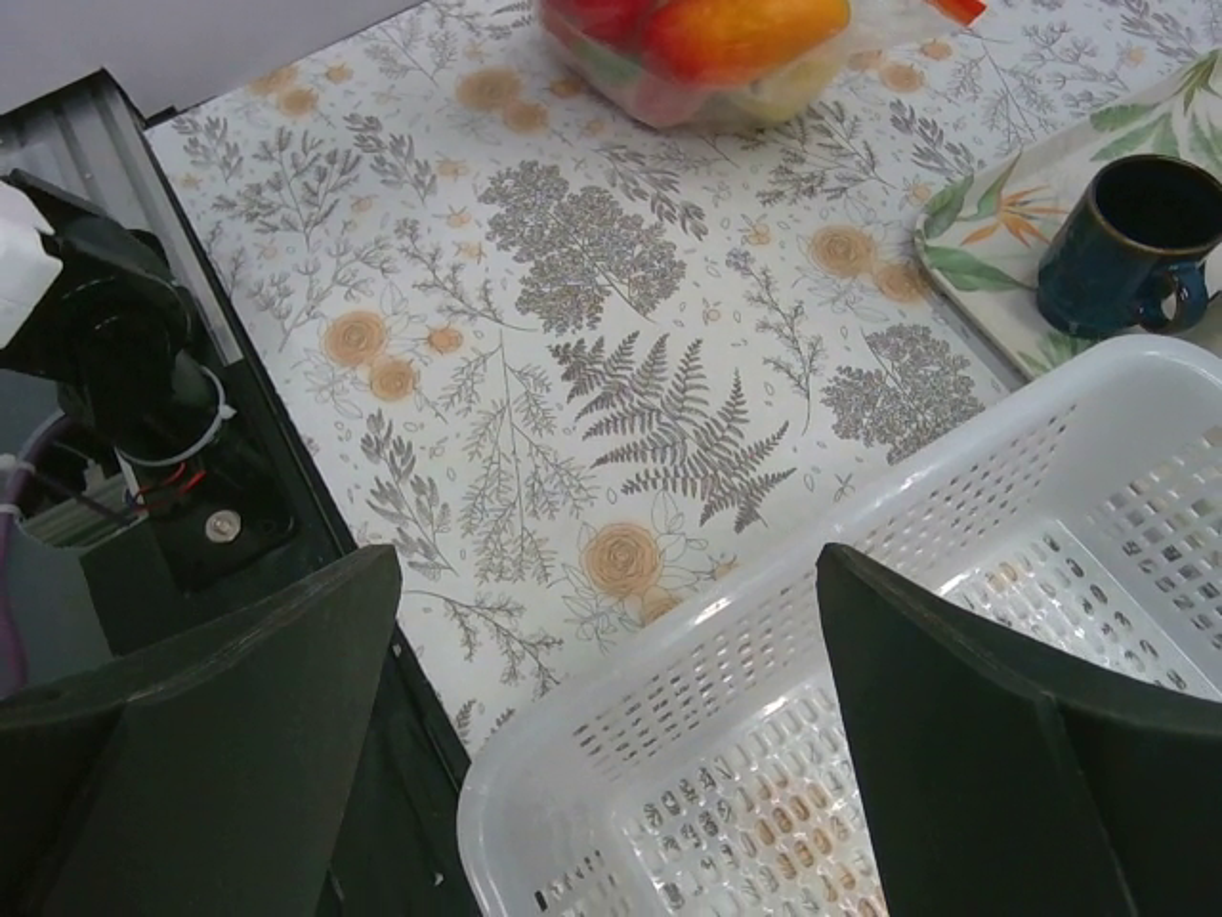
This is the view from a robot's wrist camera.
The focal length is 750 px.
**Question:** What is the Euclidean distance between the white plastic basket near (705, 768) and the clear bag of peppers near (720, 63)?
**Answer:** 36.2 centimeters

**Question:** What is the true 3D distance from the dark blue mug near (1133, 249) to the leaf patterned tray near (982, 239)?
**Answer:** 11.2 centimeters

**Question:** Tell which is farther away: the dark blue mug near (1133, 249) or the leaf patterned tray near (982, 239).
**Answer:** the leaf patterned tray

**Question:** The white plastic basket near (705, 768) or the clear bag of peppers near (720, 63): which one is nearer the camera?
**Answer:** the white plastic basket

